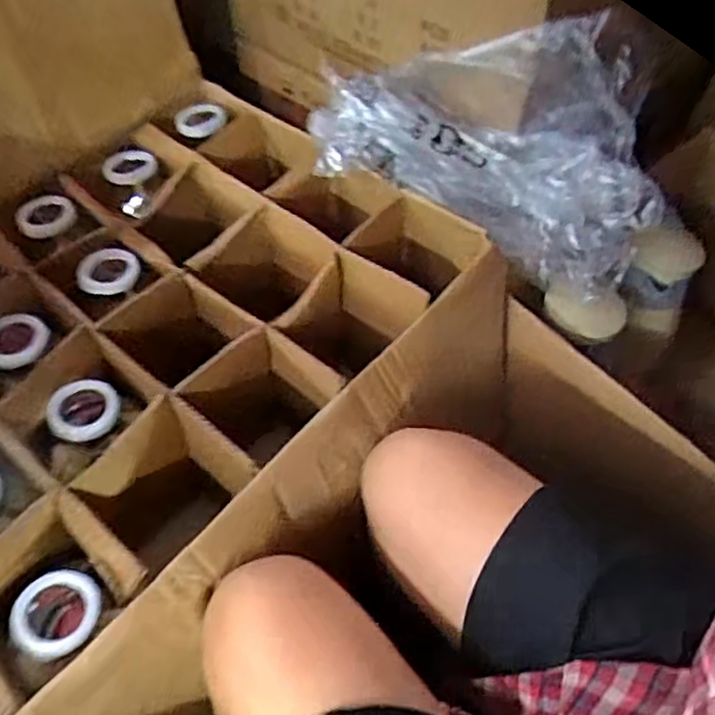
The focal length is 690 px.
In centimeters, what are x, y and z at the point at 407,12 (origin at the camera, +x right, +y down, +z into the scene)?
(4.9, -34.4, 69.1)

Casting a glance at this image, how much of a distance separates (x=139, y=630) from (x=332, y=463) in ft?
0.638

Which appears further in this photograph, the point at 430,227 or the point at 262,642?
the point at 430,227

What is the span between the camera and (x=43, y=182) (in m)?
0.764

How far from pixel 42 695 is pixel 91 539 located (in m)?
0.115

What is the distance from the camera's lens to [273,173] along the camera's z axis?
897 mm

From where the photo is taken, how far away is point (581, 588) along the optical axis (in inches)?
18.12

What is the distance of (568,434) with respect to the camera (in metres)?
0.700

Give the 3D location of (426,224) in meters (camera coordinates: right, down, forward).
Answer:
(0.075, -0.146, 0.757)

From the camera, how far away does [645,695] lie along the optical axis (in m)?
0.423

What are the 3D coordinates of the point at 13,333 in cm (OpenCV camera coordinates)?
(-33.7, -2.3, 67.7)

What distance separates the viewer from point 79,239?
74.1 centimetres

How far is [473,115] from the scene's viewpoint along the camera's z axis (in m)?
0.766

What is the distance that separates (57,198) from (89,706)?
52.6cm

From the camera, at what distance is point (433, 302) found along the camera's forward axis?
641mm

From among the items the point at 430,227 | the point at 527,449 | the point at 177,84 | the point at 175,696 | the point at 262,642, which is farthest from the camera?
the point at 177,84

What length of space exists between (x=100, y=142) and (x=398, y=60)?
37.6 centimetres

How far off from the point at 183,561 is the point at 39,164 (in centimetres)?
48.9

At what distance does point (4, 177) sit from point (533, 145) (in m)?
0.575

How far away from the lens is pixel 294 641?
18.08 inches

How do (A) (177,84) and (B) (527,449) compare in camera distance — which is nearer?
(B) (527,449)

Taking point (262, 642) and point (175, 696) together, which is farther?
point (175, 696)

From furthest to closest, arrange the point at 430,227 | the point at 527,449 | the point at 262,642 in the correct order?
1. the point at 430,227
2. the point at 527,449
3. the point at 262,642
